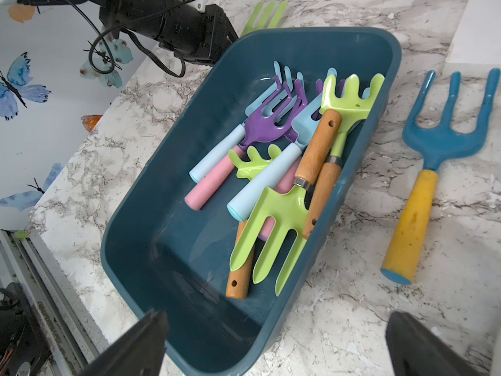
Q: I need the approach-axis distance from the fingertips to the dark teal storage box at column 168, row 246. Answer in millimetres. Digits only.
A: 204
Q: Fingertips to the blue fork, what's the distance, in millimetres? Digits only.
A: 240
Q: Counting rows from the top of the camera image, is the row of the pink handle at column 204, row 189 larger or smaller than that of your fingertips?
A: smaller
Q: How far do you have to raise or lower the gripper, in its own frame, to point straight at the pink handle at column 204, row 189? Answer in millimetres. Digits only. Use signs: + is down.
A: 50
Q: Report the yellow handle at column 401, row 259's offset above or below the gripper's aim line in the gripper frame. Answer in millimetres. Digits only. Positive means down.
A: 49
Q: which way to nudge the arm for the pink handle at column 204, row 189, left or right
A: left
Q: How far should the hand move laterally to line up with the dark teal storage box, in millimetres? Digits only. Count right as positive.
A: -142
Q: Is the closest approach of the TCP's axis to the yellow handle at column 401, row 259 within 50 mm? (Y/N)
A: N
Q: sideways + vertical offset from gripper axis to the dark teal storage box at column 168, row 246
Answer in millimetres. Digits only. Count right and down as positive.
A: -142, 125
